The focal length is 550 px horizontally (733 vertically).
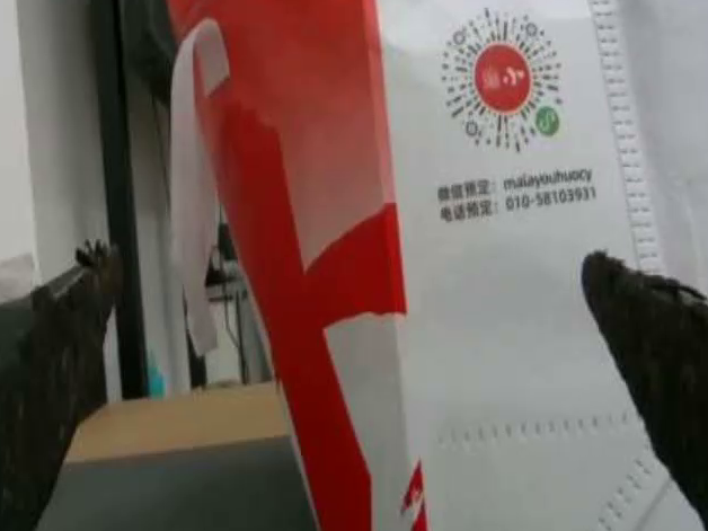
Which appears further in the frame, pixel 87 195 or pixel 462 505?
pixel 87 195

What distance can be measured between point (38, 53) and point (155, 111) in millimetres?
295

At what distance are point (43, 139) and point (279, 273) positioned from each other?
2.598 feet

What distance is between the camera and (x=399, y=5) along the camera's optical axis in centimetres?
22.3

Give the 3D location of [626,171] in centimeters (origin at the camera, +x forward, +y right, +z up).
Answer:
(21.9, 10.3, 2.7)

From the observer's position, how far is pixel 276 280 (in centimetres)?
25.5

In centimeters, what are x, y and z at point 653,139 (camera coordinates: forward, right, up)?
(22.1, 11.4, 3.7)

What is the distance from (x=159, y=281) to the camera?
1144 mm

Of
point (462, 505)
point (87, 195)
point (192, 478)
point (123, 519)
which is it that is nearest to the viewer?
point (462, 505)

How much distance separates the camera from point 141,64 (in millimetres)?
857

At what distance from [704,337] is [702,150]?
0.154 metres

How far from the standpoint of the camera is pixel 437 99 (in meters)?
0.218

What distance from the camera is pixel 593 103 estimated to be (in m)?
0.223

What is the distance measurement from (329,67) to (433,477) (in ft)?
0.429

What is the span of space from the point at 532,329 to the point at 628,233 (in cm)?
4.5

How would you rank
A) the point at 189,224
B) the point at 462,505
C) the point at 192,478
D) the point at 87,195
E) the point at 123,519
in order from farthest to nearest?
the point at 87,195 → the point at 192,478 → the point at 123,519 → the point at 189,224 → the point at 462,505

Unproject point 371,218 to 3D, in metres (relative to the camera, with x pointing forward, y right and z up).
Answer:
(0.219, 0.006, 0.014)

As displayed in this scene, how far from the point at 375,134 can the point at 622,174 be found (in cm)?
9.5

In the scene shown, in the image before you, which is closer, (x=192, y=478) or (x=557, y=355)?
(x=557, y=355)

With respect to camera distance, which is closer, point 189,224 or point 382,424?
point 382,424

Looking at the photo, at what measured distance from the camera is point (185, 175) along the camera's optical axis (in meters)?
0.269

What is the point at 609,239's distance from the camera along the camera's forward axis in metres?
0.214

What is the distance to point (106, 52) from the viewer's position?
943mm
